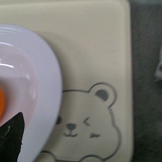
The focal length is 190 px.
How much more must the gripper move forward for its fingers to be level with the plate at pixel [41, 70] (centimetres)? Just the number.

12.9

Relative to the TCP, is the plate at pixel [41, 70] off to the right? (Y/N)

N

